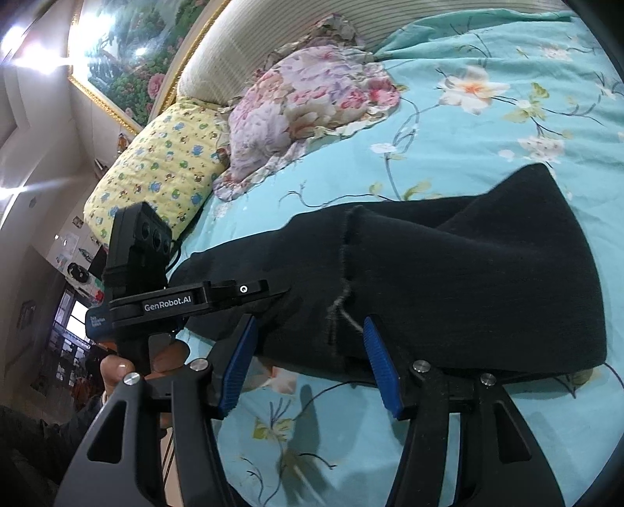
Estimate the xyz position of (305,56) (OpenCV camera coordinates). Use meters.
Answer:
(-0.009, -0.388, 0.345)

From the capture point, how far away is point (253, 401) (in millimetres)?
189

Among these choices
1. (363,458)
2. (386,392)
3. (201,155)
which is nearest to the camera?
(386,392)

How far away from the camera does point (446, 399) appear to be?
0.06 m

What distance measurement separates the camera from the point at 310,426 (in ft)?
0.48

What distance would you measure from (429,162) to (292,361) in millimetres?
222

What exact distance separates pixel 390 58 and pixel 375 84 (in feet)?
0.28

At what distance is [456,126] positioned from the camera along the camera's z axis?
20.2 centimetres

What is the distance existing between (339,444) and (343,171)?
293mm

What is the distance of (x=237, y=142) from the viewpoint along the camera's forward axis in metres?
0.49

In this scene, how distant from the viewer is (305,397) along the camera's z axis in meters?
0.16

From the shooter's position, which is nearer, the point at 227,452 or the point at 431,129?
the point at 227,452

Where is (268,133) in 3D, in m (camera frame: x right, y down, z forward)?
(-0.083, -0.246, 0.429)

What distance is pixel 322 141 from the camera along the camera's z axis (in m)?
0.37

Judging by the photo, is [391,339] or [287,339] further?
[287,339]

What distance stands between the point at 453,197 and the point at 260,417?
242 millimetres

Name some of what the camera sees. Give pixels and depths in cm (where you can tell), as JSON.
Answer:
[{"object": "pink-and-lilac floral pillow", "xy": [312, 105], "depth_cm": 36.2}, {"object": "ribbed cream headboard", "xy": [241, 47]}, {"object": "gilt-framed landscape painting", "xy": [136, 47]}]

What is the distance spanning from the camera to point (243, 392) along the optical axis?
0.664 feet
